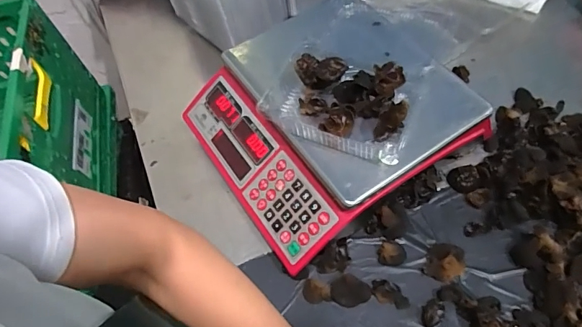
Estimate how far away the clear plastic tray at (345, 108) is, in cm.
48.6
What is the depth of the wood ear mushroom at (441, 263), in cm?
49.4
